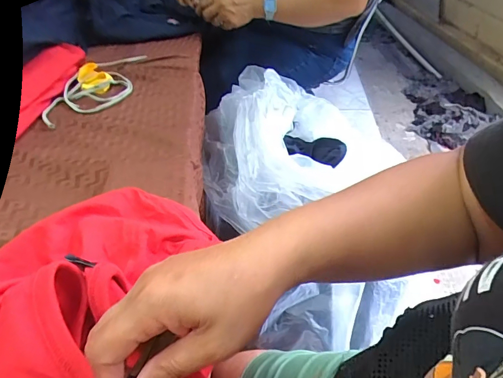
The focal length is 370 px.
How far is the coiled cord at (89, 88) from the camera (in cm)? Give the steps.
Opposite edges: (43, 121), (147, 56)
Real size ≈ 21.4 cm
Apparent size = sqrt((147 - 43)^2 + (121 - 56)^2) = 123 px
Depth = focal length * real size / apparent size = 370 * 21.4 / 123 = 64.4 cm
